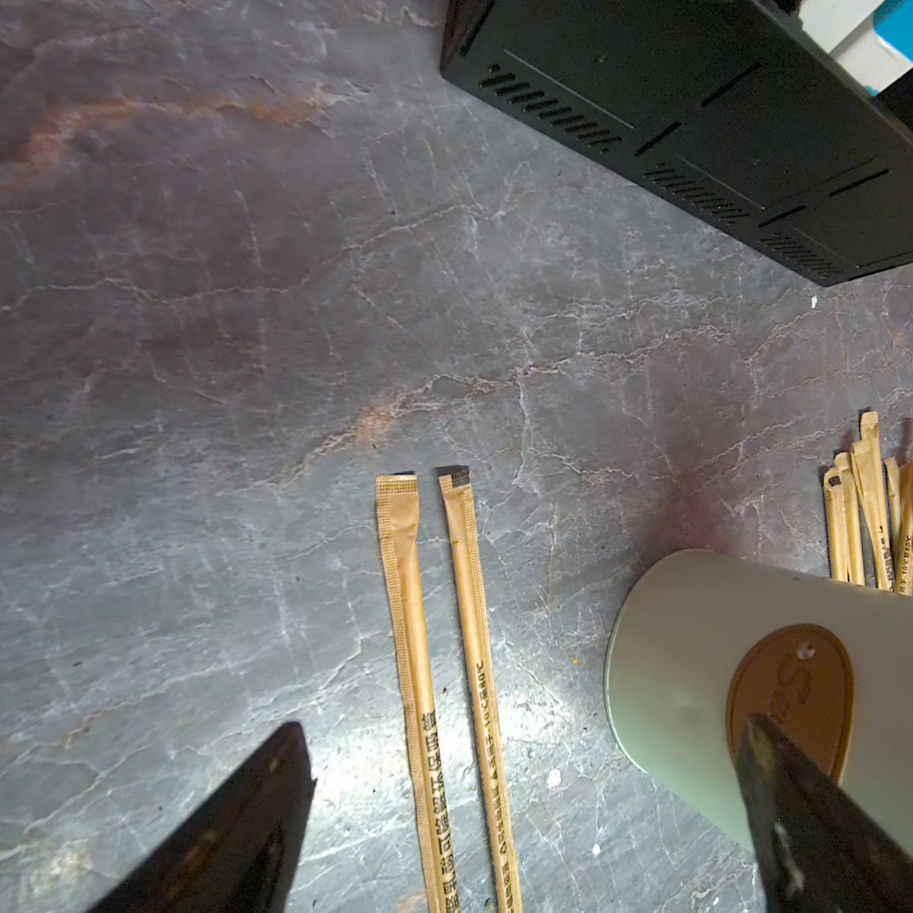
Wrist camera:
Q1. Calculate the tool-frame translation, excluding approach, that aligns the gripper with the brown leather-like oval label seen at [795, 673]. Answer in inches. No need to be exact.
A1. 3in right, 2in down

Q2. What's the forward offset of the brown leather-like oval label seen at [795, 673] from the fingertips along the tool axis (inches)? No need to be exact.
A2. 2in

